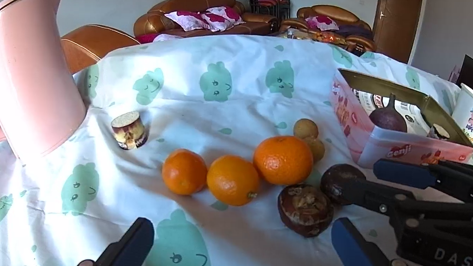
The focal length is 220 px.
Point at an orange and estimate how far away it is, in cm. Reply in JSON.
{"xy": [283, 158], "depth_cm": 14.9}
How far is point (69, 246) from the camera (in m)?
0.116
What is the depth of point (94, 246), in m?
0.121
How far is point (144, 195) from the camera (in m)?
0.156
